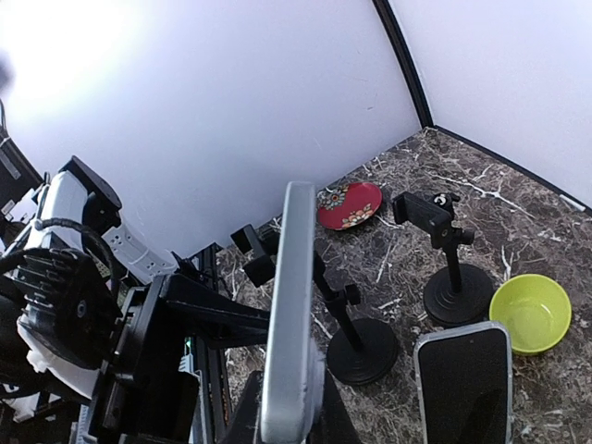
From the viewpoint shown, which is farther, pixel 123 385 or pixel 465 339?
pixel 465 339

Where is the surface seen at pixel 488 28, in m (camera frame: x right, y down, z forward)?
(0.368, -0.355, 0.422)

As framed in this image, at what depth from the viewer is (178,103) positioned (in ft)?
2.290

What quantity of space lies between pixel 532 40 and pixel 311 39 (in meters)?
0.507

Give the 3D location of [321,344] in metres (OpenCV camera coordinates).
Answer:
(0.057, 0.201, 0.498)

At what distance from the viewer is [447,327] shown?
40.5cm

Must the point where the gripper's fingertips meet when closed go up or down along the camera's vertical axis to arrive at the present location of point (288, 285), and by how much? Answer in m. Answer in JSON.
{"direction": "up", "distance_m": 0.037}

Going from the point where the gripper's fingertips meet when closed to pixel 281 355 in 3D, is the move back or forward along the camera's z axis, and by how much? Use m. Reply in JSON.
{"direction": "back", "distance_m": 0.030}

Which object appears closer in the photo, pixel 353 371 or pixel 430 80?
pixel 353 371

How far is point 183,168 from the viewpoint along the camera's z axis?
781 mm

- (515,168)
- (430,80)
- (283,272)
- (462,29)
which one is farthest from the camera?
(430,80)

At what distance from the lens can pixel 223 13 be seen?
614 mm

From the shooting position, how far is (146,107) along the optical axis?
684mm

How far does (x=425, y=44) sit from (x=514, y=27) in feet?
0.991

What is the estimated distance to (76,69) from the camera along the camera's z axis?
0.586m

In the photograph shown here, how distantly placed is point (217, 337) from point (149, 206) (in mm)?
711

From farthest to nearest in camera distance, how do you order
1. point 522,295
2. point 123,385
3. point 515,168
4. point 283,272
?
1. point 515,168
2. point 522,295
3. point 123,385
4. point 283,272

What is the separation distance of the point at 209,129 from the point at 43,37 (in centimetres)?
50.9

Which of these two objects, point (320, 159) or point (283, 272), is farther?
point (320, 159)

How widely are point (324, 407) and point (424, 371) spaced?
0.178 metres

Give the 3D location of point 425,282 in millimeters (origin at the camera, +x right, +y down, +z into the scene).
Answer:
(227, 98, 483)

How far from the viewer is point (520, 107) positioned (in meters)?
0.468

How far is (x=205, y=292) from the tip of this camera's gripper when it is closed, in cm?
9.0

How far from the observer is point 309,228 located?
8.5cm

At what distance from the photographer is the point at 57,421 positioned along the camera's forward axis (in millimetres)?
641

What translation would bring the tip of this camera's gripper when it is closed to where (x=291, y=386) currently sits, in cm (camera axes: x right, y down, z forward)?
(0.1, -1.8, -3.4)

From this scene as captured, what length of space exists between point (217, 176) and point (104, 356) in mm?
710
